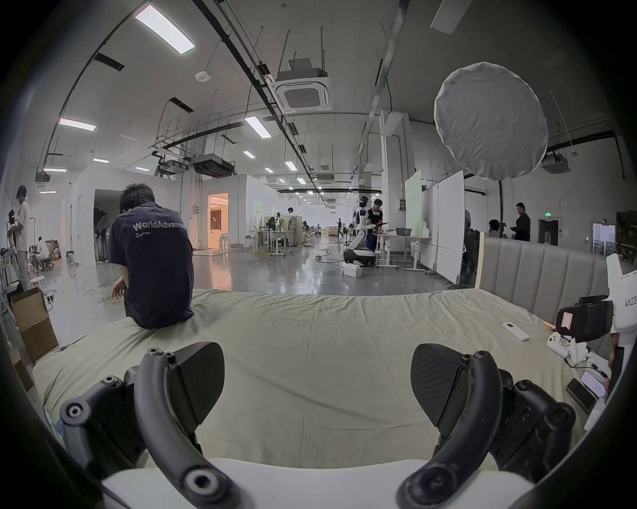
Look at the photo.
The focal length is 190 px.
Which object, the surface at (427, 270) or the surface at (278, 145), has more distance to the camera?
surface at (278, 145)
Camera distance of the surface at (255, 227) (feet)?
23.0
Estimate the camera's range to the surface at (298, 136). Give it in feet.
21.0
Depth to the surface at (299, 204), please. Give it in feet.
23.5
Determine the distance from the surface at (299, 204) to the surface at (240, 131). Give it in feet.
12.1
